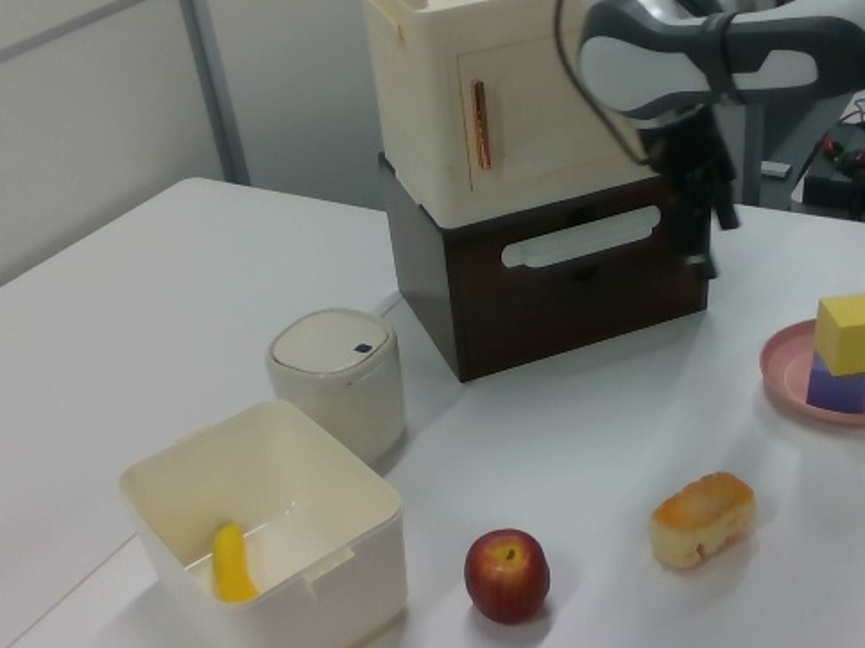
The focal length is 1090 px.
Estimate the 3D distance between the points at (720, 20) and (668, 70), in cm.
5.8
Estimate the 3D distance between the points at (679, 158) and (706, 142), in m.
0.03
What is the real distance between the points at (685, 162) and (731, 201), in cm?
12.2
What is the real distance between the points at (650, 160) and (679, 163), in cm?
3.3
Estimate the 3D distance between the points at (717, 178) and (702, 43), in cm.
30.2
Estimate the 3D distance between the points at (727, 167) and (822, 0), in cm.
39.0
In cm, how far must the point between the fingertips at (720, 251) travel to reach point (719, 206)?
5.2
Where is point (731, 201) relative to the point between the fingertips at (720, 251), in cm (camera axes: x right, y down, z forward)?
1.3, -5.2, 1.1
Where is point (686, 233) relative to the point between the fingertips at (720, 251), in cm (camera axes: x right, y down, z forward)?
-4.4, -1.4, -5.4
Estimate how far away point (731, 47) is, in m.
0.79
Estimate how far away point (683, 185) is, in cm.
104.6
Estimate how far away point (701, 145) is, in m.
1.02
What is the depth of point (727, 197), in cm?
112.9
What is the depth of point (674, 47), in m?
0.82
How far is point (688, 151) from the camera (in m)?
1.02
